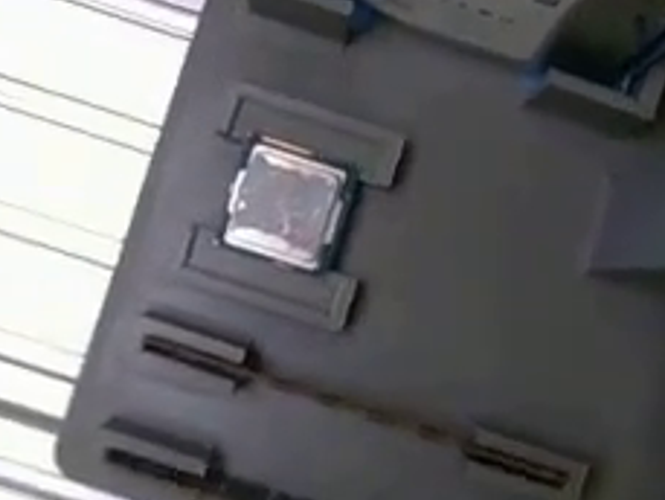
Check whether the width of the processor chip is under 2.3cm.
No.
